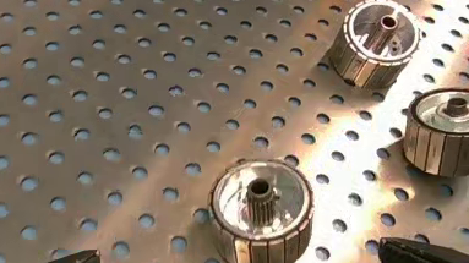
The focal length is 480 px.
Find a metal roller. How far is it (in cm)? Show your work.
Location: (454, 124)
Edge pixels: (450, 177), (459, 89)
Size in the image = √((459 - 450)² + (177 - 89)²) = 88 px
Actual size ≈ 4.4 cm
Distance from the camera = focal length · actual size / size in the image = 480 · 4.4 / 88 = 24.0 cm
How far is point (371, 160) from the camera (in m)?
0.244
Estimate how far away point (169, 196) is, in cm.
22.7
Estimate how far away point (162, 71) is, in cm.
26.2
